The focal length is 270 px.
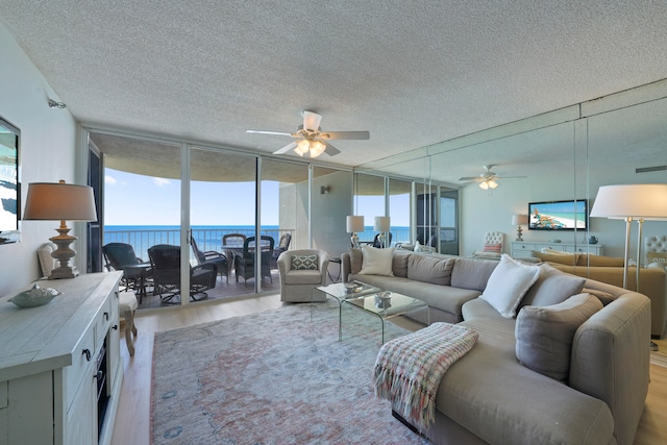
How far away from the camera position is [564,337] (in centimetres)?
132

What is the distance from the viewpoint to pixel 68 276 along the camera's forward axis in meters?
1.88

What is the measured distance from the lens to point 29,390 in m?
0.76

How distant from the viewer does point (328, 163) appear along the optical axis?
211 inches

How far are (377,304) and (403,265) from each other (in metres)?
1.40

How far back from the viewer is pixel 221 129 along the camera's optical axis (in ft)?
11.5

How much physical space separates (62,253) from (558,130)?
4780 millimetres

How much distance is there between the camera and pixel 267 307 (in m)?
3.76

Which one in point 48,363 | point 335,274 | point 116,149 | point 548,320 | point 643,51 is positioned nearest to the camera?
point 48,363

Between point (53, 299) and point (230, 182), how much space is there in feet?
10.5

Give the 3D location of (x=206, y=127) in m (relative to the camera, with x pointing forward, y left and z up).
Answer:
(3.42, 1.63, 1.22)

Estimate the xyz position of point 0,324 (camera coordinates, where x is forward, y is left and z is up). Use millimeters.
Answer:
(1039, 1301, -399)

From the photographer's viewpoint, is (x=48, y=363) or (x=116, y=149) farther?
(x=116, y=149)

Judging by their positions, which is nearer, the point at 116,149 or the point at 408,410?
the point at 408,410

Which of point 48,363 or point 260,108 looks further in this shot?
point 260,108

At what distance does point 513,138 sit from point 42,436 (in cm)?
442

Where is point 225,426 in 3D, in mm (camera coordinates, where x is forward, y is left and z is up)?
(1586, 643, -1218)

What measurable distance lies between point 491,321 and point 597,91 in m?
2.38

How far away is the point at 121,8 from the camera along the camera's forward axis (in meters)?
1.54

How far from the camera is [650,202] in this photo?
2107 millimetres

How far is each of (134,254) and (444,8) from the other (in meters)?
4.35

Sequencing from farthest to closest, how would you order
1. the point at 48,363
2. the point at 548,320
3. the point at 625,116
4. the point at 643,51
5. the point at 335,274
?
the point at 335,274 > the point at 625,116 > the point at 643,51 > the point at 548,320 > the point at 48,363

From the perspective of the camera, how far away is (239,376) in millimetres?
2078
